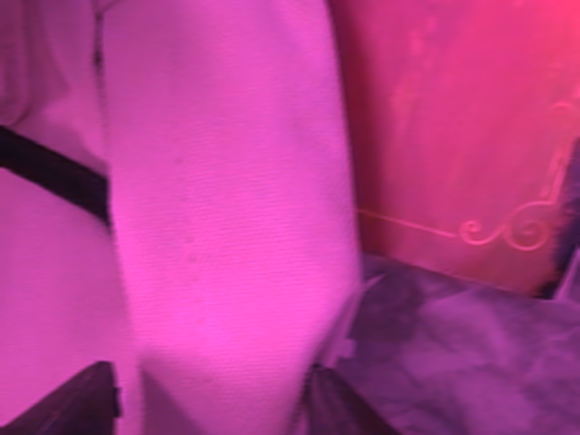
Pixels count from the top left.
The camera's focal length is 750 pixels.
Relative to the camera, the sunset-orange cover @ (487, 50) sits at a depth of 16.8 centimeters.
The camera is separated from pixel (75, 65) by 15.8 centimeters.
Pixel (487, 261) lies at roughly 16.3 centimeters from the camera.
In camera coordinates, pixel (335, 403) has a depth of 11.9 centimeters.
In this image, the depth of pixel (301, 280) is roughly 13.9 centimeters.
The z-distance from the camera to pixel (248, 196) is 14.3 centimeters.
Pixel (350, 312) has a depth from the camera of 14.4 centimeters.
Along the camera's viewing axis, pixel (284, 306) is 13.9 centimeters out.
